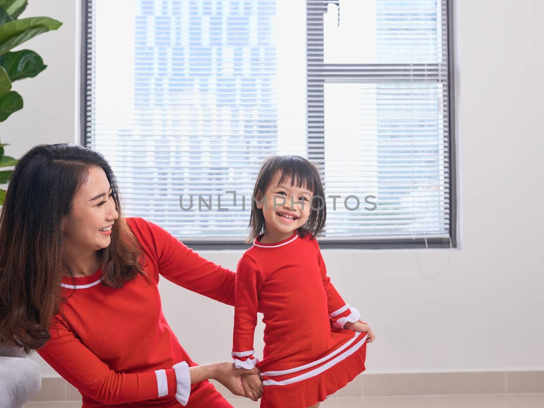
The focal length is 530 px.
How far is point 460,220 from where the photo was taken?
266 centimetres

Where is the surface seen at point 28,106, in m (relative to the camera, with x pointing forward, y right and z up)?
(2.54, -1.17, 0.47)

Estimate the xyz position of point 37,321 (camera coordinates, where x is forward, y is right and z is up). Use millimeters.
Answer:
(1061, -470, -236)

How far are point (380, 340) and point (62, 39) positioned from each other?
214 cm

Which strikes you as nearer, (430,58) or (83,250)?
(83,250)

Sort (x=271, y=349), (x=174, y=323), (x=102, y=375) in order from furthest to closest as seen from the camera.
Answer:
(x=174, y=323) > (x=271, y=349) > (x=102, y=375)

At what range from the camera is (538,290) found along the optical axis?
262cm

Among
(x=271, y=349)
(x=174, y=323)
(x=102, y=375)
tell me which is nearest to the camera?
(x=102, y=375)

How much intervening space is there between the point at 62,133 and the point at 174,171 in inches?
22.1

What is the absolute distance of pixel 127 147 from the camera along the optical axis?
106 inches

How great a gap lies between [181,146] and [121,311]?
1.63m

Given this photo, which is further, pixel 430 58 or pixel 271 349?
pixel 430 58

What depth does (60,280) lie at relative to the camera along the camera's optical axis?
1104 millimetres

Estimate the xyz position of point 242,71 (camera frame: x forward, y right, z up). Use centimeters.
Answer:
(270, -15, 68)

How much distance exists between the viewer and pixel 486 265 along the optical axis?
262cm

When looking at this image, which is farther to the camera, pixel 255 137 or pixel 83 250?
pixel 255 137

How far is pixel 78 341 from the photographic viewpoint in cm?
110

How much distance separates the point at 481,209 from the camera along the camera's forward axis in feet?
8.61

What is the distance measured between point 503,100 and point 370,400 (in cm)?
162

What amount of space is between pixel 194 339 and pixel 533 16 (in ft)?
7.64

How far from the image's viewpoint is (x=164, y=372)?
3.68 feet

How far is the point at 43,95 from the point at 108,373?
1.86 metres

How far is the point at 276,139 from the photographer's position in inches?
107
